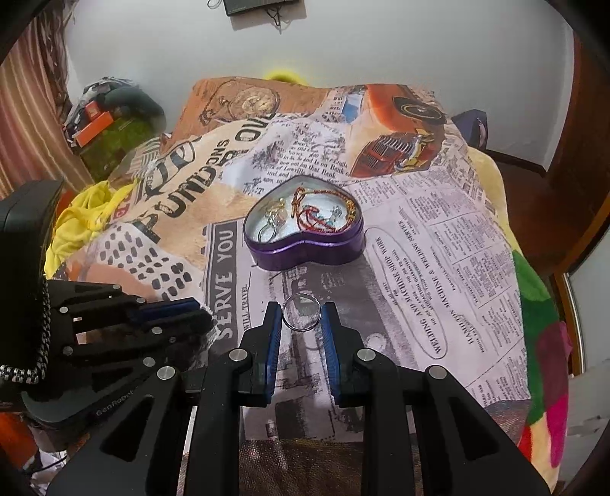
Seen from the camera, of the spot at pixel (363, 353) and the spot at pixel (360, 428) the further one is the spot at pixel (360, 428).
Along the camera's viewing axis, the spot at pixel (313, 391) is 12.4 cm out.
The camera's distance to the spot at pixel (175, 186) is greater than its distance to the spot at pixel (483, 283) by 13.1 cm.
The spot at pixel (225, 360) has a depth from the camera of 7.3 cm.
